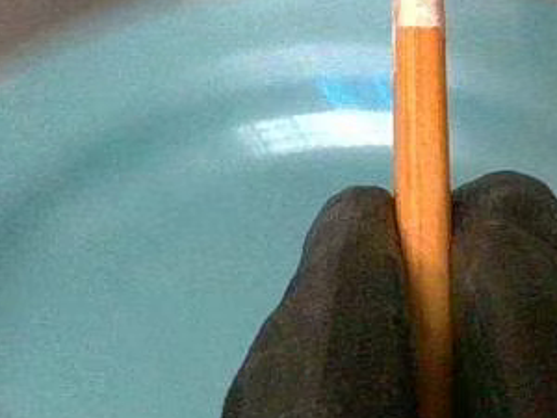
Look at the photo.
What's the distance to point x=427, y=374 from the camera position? ~7.5 centimeters
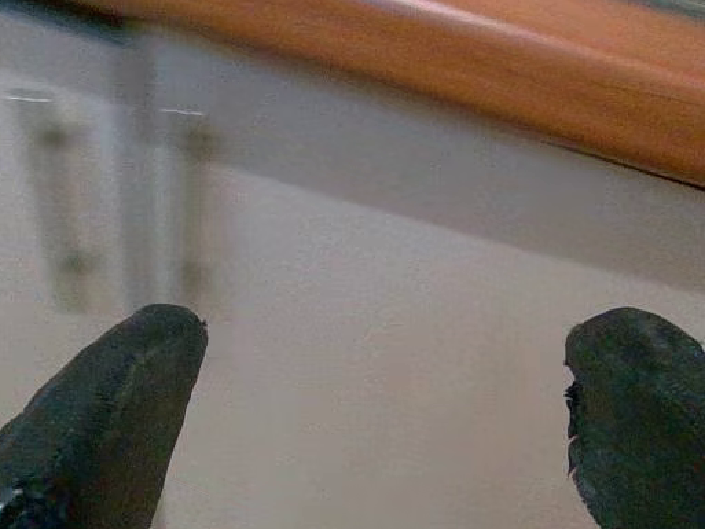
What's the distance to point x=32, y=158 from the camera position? ~27.5 centimeters
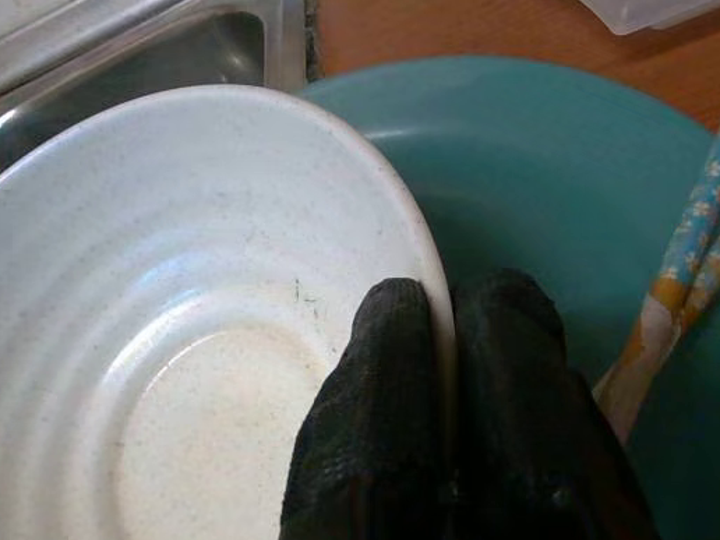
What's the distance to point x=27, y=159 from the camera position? ~15.5 centimeters
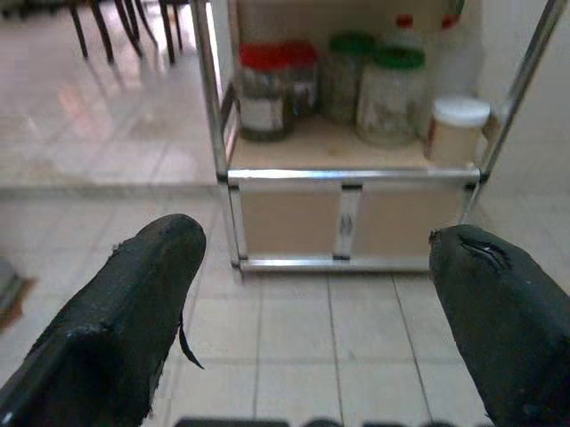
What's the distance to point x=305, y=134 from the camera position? ~89.9 centimeters
